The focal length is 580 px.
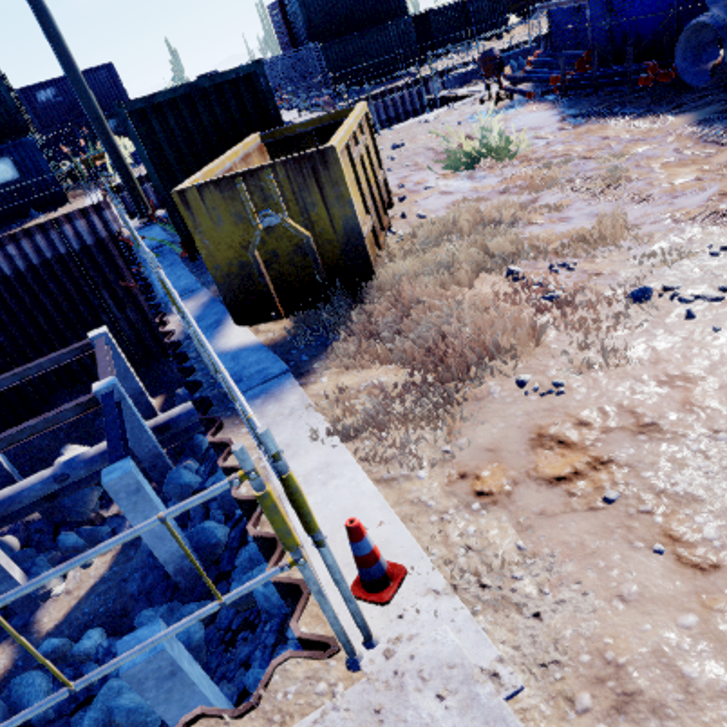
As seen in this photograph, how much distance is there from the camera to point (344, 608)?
10.2ft

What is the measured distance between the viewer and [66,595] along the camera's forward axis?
1679cm

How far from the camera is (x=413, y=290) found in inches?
242

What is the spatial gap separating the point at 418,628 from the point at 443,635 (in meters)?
0.15

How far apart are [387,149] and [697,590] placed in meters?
14.5

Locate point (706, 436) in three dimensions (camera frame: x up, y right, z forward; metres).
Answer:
(-0.45, 2.12, 3.35)

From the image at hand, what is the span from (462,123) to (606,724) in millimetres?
15489

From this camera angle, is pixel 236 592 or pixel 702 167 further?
pixel 702 167

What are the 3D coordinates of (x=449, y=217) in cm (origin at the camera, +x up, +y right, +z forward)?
(213, 133, 881)

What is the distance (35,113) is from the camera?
133 ft

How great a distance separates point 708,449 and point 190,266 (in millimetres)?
9532

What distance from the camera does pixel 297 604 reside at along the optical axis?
3558 millimetres

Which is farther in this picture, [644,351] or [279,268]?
[279,268]

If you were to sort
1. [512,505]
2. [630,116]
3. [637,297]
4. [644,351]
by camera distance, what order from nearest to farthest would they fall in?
1. [512,505]
2. [644,351]
3. [637,297]
4. [630,116]

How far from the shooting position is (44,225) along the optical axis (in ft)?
75.7

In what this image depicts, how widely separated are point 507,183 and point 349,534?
321 inches

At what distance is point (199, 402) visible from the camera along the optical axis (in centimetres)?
607

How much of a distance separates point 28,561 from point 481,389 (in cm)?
1892

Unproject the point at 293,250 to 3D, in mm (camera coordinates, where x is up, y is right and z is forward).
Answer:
(1243, -749, 6827)

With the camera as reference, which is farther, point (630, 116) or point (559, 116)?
point (559, 116)

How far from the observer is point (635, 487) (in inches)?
126

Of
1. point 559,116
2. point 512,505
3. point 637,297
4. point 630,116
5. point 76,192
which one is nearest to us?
point 512,505

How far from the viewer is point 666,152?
8.98m
